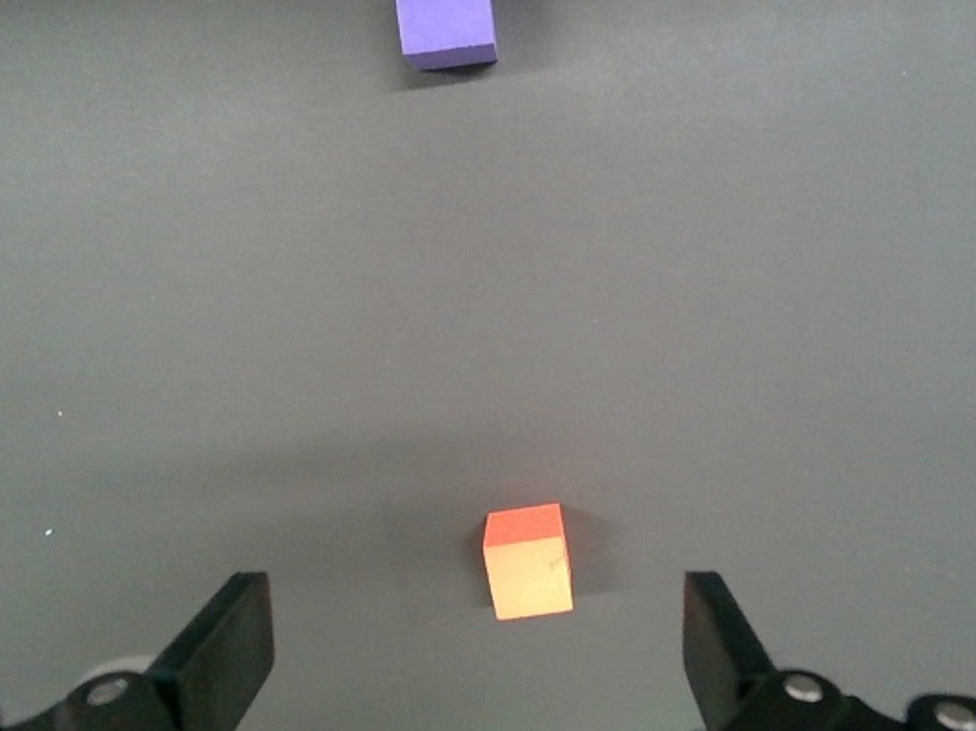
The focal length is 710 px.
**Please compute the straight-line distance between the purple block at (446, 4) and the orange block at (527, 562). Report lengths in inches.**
15.9 in

